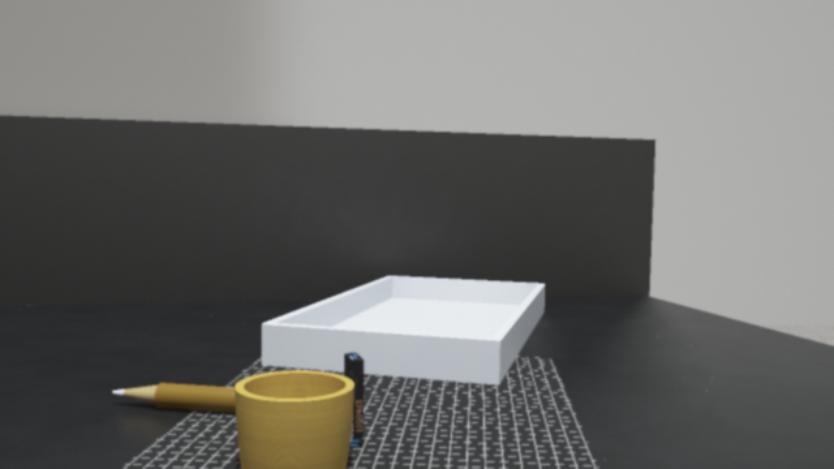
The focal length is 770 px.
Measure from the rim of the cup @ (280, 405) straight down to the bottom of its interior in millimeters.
44 millimetres.
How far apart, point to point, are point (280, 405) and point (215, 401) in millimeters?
147 millimetres.
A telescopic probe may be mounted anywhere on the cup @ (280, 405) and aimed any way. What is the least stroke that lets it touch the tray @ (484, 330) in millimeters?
185 millimetres.
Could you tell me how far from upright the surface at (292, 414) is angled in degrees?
1°.
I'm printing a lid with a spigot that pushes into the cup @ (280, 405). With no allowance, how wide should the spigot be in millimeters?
57 millimetres.
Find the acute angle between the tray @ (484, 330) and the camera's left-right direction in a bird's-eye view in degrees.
75°.
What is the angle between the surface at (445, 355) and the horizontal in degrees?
90°.
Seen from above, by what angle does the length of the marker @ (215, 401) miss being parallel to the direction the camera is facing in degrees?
81°.
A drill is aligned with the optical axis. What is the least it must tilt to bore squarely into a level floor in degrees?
86°.
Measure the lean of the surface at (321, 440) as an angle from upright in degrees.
5°.
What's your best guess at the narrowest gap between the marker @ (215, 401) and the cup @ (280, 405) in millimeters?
67 millimetres.
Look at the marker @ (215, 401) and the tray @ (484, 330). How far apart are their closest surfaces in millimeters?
124 millimetres.
